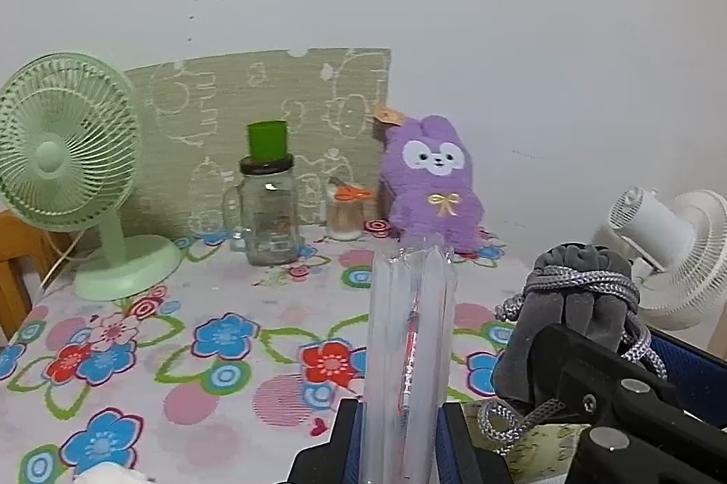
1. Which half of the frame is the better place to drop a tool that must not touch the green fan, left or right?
right
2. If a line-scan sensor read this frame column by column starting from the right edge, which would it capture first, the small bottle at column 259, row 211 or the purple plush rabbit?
the purple plush rabbit
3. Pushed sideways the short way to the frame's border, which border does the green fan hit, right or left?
left
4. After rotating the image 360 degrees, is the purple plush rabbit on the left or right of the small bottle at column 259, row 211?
right
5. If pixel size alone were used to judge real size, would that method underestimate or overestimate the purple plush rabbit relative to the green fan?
underestimate
